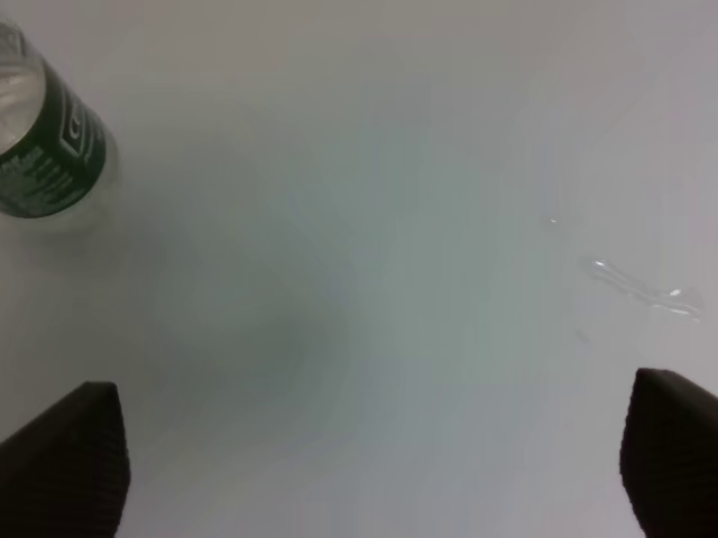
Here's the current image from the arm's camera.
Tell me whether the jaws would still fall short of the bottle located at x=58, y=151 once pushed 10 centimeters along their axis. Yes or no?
yes
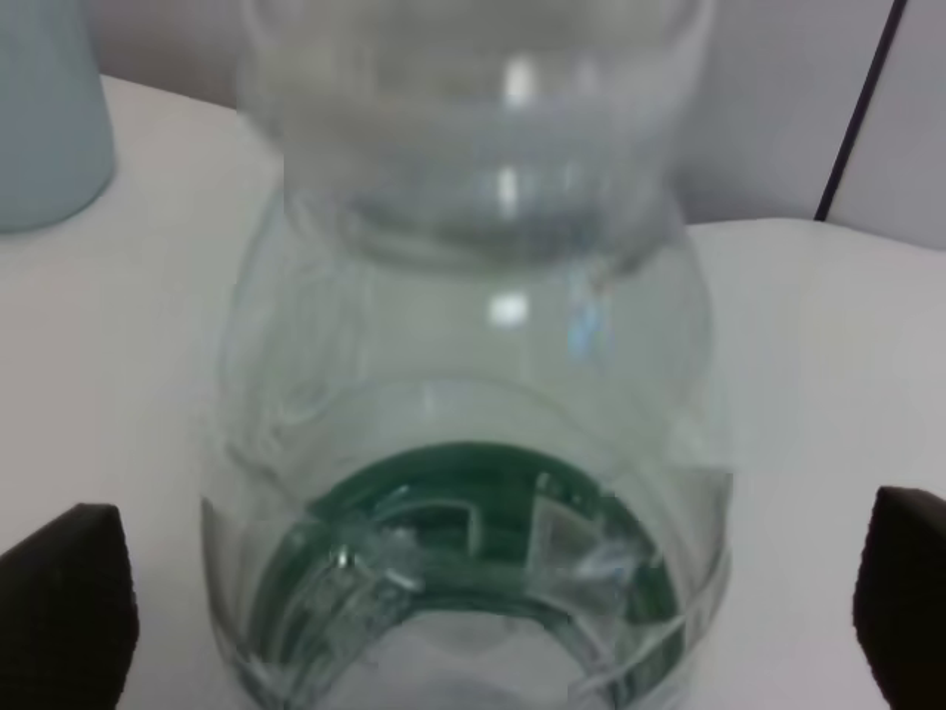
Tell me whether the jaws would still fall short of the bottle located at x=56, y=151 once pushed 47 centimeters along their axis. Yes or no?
no
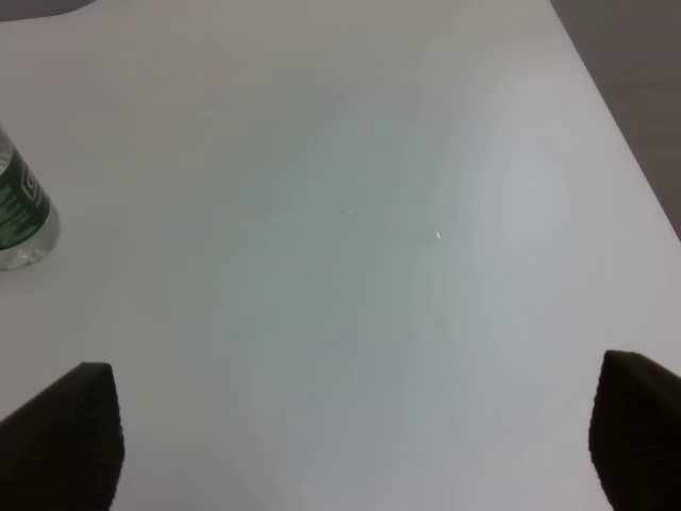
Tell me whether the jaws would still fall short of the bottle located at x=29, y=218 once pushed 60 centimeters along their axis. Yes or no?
no
